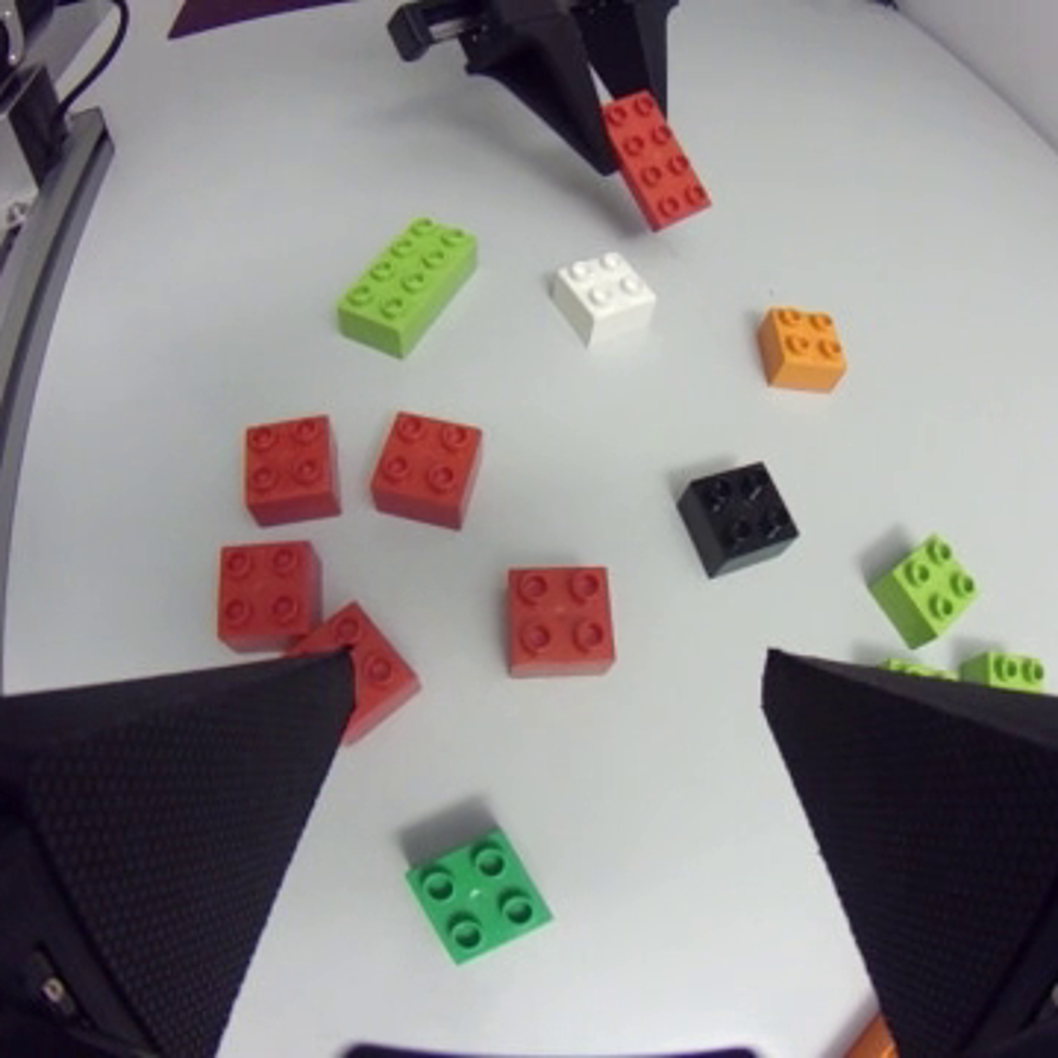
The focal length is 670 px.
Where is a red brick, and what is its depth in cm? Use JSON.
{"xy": [556, 621], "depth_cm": 20.1}
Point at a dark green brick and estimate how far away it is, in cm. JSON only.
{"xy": [483, 889], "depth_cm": 16.1}
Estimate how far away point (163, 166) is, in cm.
31.5
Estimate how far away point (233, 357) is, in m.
0.26
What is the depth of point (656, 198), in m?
0.27
